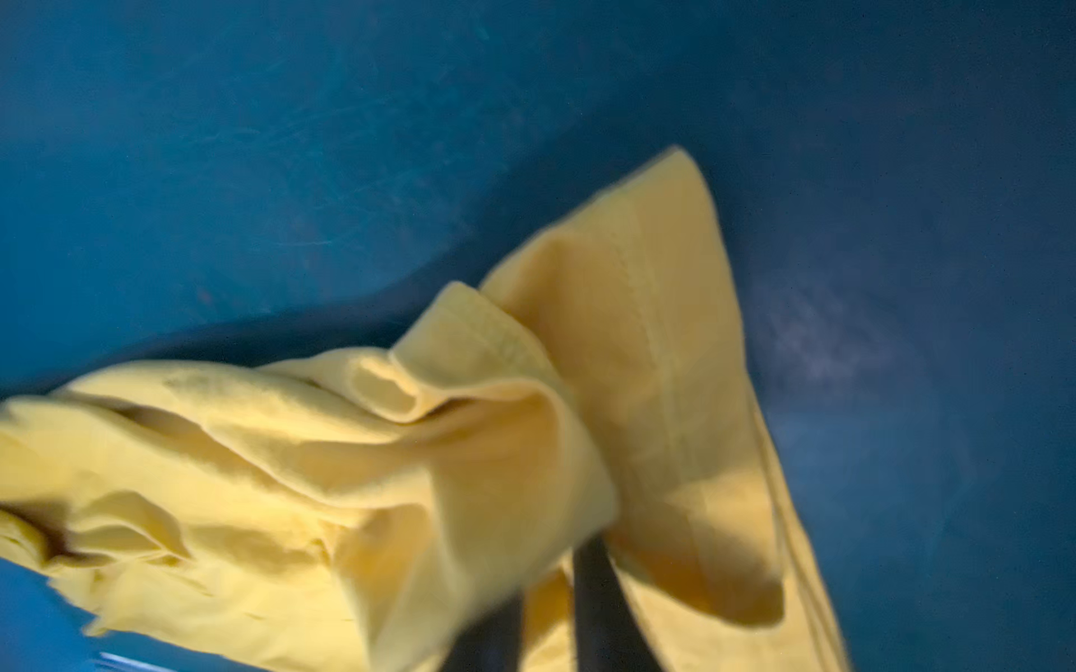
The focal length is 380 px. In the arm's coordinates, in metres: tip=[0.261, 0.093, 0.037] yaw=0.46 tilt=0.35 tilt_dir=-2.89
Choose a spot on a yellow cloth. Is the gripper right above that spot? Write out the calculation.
Yellow cloth: at (170, 458)
Going straight down, the gripper lands at: (562, 453)
Offset right in the picture ≈ -0.171 m
Offset up in the picture ≈ -0.035 m
Picture right, in the arm's axes = (cos(yaw), sin(yaw)) = (cos(0.46), sin(0.46)) = (0.896, 0.444)
Picture up, in the arm's axes = (-sin(yaw), cos(yaw)) = (-0.444, 0.896)
Move = offset right × picture right + offset up × picture up = -0.171 × (0.896, 0.444) + (-0.035) × (-0.444, 0.896) = (-0.138, -0.107) m
Target = tip + move = (0.261, 0.093) + (-0.138, -0.107) = (0.123, -0.014) m
Length of the move = √((-0.138)² + (-0.107)²) = 0.175 m
Lined up (within 0.02 m)? 0.175 ≥ 0.02, so no
